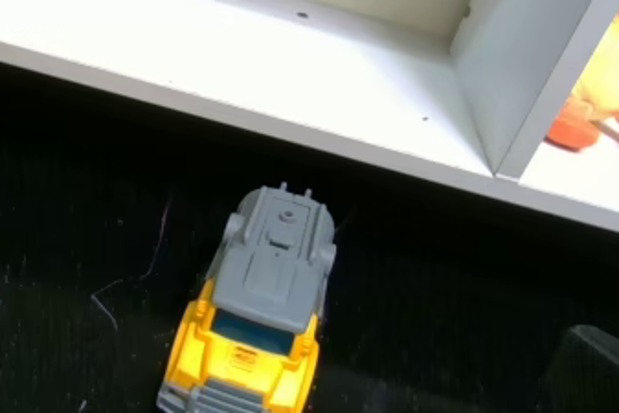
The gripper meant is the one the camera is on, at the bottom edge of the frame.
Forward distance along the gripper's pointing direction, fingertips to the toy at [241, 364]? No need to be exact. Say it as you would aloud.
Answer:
Ten centimetres.
